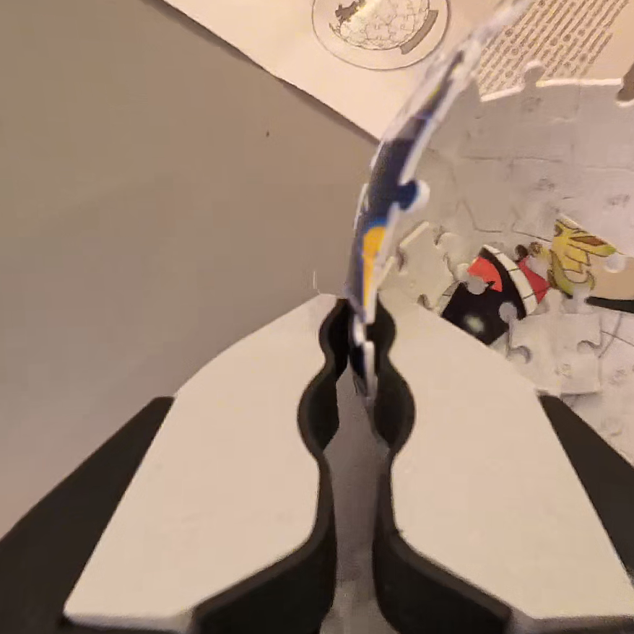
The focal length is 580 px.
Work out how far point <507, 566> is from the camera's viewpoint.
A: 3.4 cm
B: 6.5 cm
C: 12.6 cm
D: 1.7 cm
B
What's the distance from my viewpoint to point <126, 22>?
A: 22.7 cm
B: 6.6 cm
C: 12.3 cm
A
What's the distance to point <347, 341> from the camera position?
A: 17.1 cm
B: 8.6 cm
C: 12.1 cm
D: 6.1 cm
C
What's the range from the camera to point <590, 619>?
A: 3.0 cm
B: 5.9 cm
B
